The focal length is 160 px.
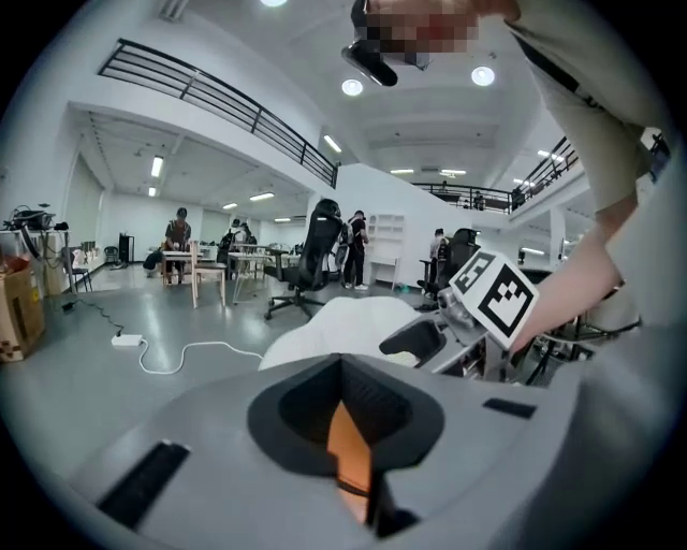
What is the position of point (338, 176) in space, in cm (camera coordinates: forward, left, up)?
(476.5, 9.6, 319.6)

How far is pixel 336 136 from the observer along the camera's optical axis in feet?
15.654

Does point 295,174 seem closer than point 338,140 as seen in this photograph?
Yes

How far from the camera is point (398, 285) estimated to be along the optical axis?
3912 mm

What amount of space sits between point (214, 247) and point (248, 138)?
5644 millimetres

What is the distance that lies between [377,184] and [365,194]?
1.511 feet

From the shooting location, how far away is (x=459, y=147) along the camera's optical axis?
4.688m

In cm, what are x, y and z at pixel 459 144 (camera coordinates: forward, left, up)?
(452.2, -472.6, 523.1)

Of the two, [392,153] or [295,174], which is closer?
[295,174]

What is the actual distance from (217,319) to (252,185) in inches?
170.98

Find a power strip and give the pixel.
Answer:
(127,341)

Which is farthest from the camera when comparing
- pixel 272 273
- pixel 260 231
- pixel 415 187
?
pixel 260 231

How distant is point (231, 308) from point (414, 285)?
153.76 inches

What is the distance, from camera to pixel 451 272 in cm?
158.3

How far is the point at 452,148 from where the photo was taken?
16.056 ft

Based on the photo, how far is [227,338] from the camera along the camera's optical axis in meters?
0.987

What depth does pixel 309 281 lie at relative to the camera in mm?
1351

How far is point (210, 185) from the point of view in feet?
12.240
